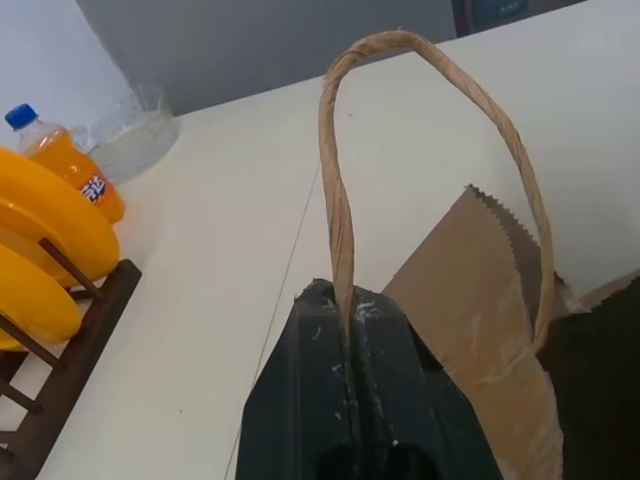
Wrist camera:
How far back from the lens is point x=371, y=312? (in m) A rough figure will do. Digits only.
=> 0.08
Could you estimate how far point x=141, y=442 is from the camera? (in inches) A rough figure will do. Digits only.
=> 12
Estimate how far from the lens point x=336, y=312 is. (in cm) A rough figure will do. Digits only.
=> 8
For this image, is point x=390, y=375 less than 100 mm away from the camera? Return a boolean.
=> True
